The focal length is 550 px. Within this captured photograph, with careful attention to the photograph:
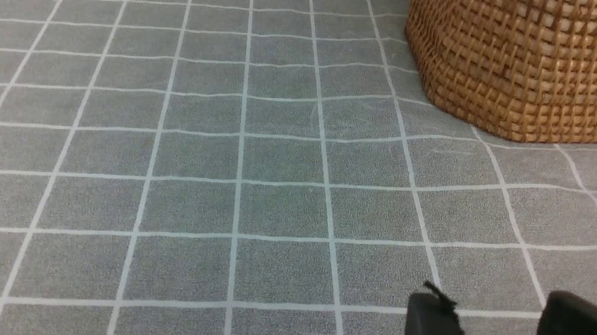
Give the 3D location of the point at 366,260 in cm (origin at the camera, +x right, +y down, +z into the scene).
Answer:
(3.3, 4.5, 26.5)

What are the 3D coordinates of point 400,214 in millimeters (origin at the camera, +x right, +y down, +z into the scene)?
(54, 25, 290)

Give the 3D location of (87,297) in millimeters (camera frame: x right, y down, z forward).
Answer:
(-91, 56, 234)

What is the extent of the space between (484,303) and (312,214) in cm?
9.2

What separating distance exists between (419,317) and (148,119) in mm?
264

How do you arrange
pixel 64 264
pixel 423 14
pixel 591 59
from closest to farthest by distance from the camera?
pixel 64 264 < pixel 591 59 < pixel 423 14

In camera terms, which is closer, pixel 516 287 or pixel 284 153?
pixel 516 287

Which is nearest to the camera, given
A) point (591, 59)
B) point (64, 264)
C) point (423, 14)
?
point (64, 264)

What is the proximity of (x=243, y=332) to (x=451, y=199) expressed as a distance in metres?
0.141

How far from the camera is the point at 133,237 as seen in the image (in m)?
0.262

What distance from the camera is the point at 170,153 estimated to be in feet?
1.022

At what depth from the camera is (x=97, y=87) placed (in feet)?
1.149

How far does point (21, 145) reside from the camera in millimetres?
303

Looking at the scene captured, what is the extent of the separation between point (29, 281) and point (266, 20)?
0.280m

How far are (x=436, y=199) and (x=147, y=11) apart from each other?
0.889 feet

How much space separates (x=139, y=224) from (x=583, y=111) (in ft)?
0.867

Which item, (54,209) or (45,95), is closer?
(54,209)

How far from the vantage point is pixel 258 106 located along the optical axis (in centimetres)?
35.3

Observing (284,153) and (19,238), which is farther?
(284,153)

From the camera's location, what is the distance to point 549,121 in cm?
34.1

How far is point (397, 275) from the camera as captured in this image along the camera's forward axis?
10.22 inches

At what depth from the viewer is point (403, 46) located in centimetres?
42.9

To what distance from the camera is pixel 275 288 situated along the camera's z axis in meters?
0.248
